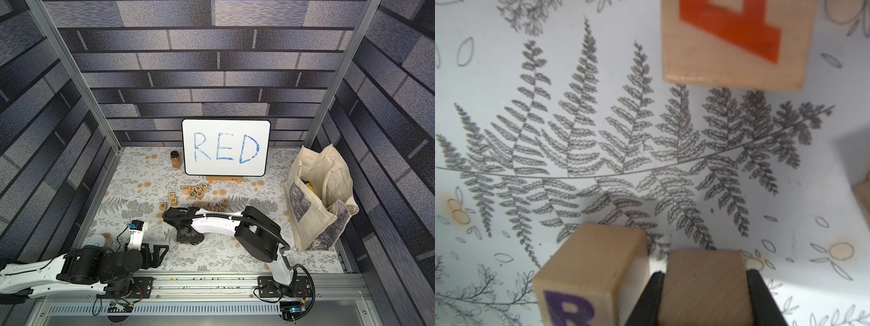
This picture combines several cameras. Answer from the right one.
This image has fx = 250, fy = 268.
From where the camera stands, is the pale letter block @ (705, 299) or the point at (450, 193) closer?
The pale letter block @ (705, 299).
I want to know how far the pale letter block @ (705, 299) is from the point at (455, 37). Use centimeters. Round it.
About 12 centimeters.
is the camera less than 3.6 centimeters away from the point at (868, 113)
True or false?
False.
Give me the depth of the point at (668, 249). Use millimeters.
About 110 millimeters.
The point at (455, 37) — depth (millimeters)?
About 103 millimeters.
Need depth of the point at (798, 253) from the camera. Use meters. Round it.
About 0.09 meters.
